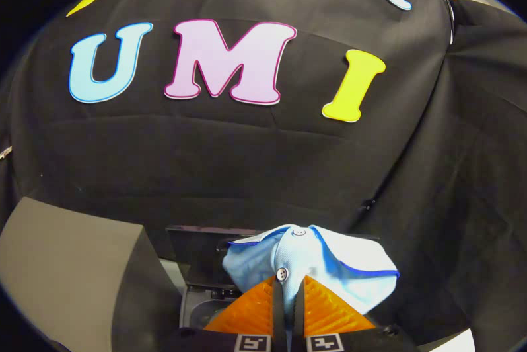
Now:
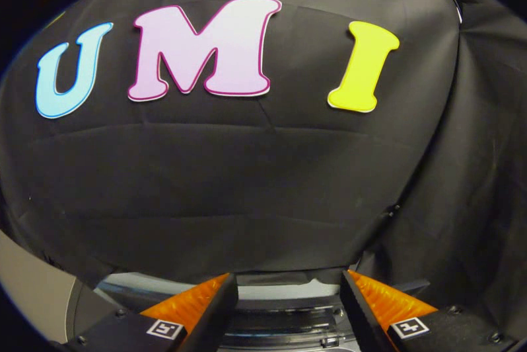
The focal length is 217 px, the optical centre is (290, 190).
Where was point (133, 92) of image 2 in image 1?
[169, 90]
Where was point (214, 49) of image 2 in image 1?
[240, 65]
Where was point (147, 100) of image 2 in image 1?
[181, 98]
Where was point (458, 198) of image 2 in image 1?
[424, 196]
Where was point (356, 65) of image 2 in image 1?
[347, 85]
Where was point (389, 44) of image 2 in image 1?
[376, 69]
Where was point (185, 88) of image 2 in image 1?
[214, 92]
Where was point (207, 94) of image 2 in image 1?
[231, 100]
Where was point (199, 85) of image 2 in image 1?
[226, 92]
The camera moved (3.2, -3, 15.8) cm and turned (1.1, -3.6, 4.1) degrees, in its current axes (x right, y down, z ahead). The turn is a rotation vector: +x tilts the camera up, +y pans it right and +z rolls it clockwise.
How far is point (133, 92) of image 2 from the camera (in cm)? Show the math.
Match in image 1: (169, 90)
Lens distortion: too large to triangulate
Depth by eye ≈ 36.8 cm
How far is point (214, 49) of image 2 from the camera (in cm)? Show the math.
Match in image 1: (240, 65)
Lens distortion: too large to triangulate
Depth by eye ≈ 35.9 cm
